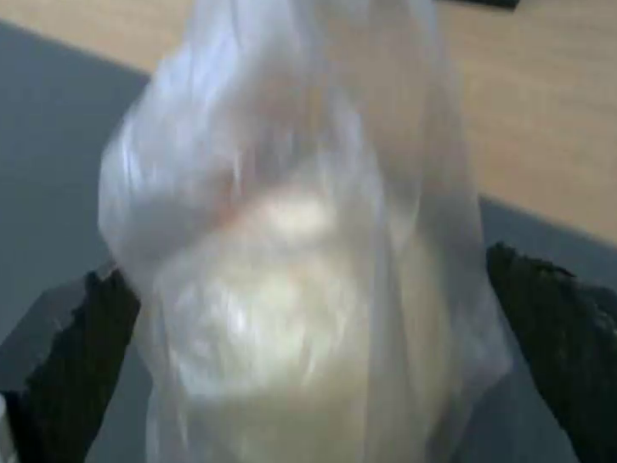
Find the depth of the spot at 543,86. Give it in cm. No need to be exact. The camera is 25 centimetres from the spot at 543,86.
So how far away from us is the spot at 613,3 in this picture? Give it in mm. It's roughly 303 millimetres from the lens.
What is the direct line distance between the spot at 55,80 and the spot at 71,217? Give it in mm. It comes to 89 millimetres.
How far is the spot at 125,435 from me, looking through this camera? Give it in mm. About 134 millimetres.
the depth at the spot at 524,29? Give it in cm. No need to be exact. 28 centimetres, roughly.
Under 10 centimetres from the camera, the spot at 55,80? no
